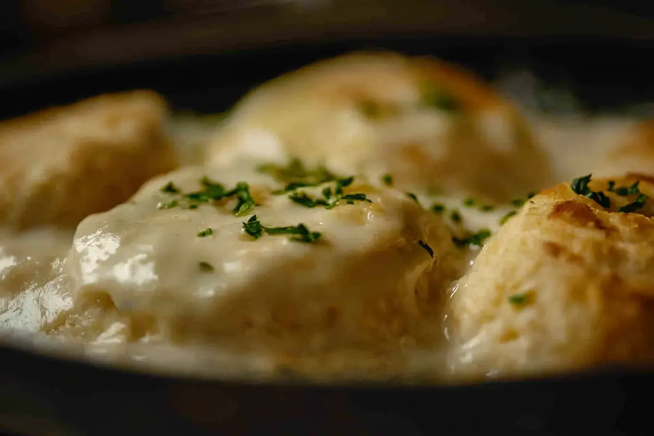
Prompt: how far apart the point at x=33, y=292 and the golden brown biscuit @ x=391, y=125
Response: 0.078 m

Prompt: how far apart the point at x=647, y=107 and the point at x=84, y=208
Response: 0.136 m

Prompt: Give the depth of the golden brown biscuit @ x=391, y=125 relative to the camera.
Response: 0.196 m

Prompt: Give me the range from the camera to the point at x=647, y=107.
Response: 0.234 m

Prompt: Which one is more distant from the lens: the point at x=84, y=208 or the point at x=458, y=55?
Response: the point at x=458, y=55

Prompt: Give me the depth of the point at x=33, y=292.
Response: 0.154 m

